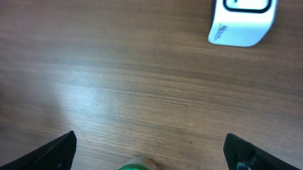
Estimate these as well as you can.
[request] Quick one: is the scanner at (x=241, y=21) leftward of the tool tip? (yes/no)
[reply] no
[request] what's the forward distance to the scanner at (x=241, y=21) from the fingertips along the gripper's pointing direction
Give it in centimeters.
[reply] 19.8 cm
